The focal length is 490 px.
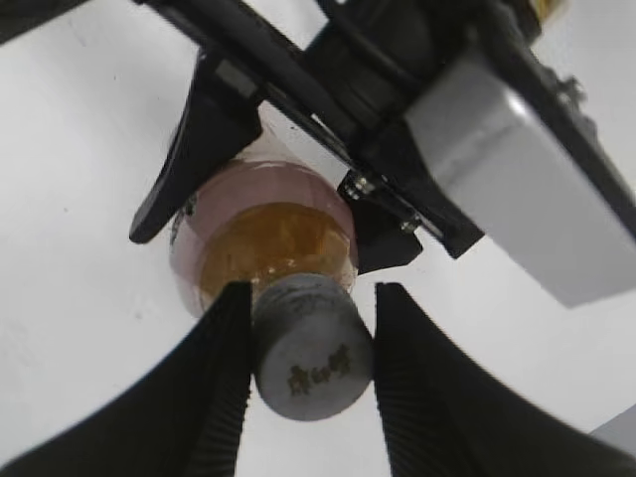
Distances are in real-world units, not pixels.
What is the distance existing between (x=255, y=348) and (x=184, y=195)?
0.079 metres

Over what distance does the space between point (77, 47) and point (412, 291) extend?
278mm

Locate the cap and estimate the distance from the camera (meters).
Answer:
(313, 363), 0.112 meters

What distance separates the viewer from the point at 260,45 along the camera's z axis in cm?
14.2

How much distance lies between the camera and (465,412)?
0.225 feet

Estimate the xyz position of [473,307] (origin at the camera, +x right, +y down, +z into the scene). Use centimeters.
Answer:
(12.7, 7.2, 40.4)

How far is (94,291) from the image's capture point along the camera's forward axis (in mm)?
311

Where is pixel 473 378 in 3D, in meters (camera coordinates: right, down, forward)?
(0.025, 0.025, 0.079)

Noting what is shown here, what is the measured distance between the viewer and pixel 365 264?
0.649ft

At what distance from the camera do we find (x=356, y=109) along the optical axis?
0.481 feet

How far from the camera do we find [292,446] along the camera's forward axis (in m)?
0.403

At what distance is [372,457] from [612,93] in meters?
0.355

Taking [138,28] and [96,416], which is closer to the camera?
[96,416]

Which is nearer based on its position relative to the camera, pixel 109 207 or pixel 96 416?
pixel 96 416

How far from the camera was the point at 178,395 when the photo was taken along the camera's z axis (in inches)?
2.91

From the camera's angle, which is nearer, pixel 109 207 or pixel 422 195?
pixel 422 195

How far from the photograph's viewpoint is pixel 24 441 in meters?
0.334
